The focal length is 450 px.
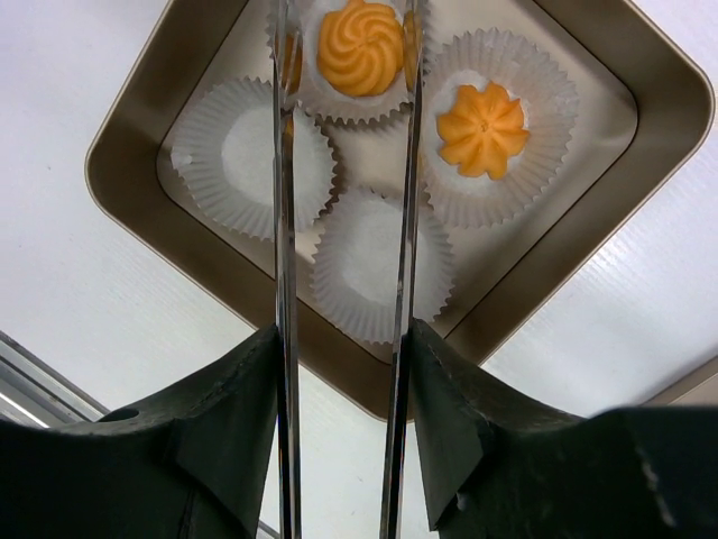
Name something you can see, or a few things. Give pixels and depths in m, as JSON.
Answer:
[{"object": "cookie", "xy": [359, 45], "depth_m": 0.197}, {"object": "tin", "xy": [118, 180], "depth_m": 0.198}]

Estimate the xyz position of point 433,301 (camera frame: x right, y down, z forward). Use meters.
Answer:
(0.035, 0.014, 0.213)

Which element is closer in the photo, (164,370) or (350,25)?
(350,25)

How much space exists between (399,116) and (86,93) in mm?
163

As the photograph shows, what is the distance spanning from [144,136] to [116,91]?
0.134ft

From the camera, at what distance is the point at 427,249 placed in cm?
22.4

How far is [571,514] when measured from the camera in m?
0.042

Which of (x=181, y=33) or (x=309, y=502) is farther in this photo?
(x=309, y=502)

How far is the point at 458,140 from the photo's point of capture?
0.676 feet

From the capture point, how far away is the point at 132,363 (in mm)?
273

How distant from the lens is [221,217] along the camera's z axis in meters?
0.212

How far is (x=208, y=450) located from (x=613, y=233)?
15.8 centimetres

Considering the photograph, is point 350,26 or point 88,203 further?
point 88,203

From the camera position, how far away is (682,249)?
0.220 metres

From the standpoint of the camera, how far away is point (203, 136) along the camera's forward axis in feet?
0.694

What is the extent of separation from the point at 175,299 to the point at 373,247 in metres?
0.121

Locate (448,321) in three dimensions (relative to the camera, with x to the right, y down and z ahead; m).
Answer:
(0.047, 0.027, 0.242)

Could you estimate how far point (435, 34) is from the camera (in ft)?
0.658
